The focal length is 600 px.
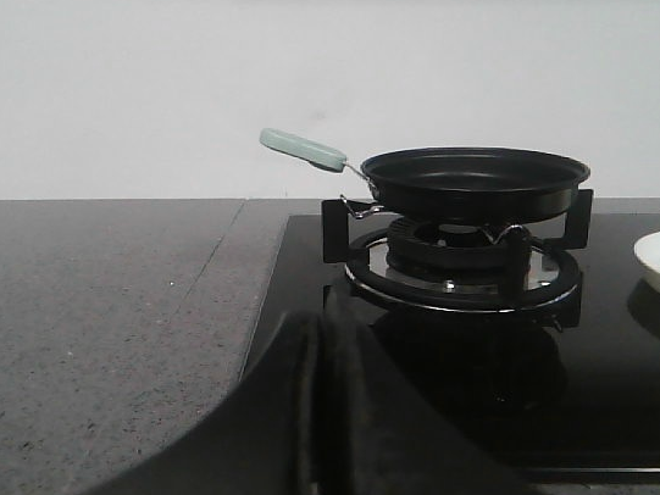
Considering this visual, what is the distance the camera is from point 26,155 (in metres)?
0.717

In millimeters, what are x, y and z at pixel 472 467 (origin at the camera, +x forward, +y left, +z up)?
(68, -16, -24)

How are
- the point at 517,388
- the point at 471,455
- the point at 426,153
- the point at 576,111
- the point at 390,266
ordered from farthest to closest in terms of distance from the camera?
the point at 576,111 → the point at 426,153 → the point at 390,266 → the point at 517,388 → the point at 471,455

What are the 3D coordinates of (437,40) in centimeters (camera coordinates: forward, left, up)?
(67.4, -12.3, 23.6)

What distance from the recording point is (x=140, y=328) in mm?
394

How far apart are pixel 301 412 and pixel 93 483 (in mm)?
206

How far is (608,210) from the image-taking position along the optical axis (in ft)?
2.215

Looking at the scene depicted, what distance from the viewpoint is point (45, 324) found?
15.80 inches

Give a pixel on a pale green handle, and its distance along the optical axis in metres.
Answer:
(300,149), 0.393 metres

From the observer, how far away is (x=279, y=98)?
2.283ft

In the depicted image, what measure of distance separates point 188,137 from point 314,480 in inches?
26.29

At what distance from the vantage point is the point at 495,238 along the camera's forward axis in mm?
407

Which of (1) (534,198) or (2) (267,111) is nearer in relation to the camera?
(1) (534,198)

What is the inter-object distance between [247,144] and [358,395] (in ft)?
2.140

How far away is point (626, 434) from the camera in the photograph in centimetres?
27.6

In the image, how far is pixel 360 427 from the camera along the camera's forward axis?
78mm

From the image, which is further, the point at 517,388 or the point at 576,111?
the point at 576,111

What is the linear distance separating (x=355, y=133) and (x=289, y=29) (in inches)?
5.53
